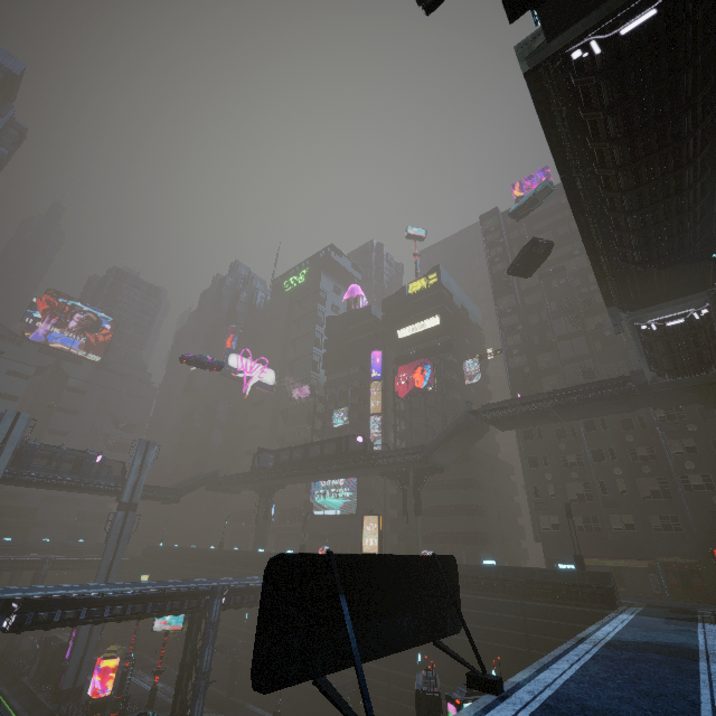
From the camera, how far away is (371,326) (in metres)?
64.8

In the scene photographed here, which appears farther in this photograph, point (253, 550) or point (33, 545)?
point (33, 545)

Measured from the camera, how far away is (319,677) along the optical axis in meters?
6.77

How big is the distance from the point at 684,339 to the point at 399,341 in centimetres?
3909

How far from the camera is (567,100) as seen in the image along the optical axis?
41.5 feet

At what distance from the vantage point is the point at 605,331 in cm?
4003

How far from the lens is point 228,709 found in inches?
1437

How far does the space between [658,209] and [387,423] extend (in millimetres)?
48969

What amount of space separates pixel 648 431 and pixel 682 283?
19.9 m

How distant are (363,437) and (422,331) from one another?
21210 mm

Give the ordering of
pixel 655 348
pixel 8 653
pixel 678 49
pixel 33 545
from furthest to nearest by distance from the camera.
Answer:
pixel 33 545 → pixel 8 653 → pixel 655 348 → pixel 678 49

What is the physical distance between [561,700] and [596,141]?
16.9m

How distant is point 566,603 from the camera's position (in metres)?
25.0

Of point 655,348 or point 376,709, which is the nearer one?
point 655,348

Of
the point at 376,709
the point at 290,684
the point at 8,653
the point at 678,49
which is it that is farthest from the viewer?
the point at 8,653

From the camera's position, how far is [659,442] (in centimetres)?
3238

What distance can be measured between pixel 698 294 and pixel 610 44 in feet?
63.6

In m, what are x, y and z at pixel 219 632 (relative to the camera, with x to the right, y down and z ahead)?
(-17.38, 34.55, 45.03)

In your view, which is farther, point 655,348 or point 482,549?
point 482,549

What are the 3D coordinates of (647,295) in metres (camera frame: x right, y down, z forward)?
(17.61, -3.78, 21.80)

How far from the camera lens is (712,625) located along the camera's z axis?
18.4 m

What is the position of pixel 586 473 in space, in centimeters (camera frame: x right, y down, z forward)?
(2315, 1171, 3622)

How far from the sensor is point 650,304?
22.6 m
